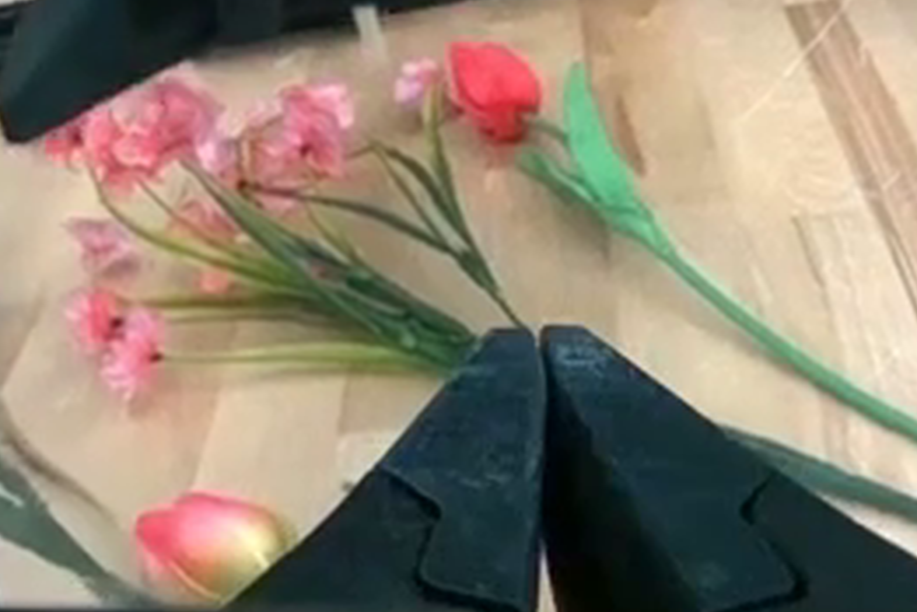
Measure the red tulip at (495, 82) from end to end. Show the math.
True span ≈ 4.3 cm
Edge pixels: (495, 43), (495, 141)
Span in the image = 141 - 43 = 98 px
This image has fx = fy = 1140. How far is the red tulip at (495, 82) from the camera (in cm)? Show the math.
Depth = focal length * true span / span in the image = 1140 * 4.3 / 98 = 50.0 cm
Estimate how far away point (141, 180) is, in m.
0.445
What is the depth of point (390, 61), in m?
0.576
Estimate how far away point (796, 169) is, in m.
0.435
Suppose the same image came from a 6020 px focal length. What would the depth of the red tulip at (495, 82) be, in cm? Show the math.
Depth = focal length * true span / span in the image = 6020 * 4.3 / 98 = 264.1 cm
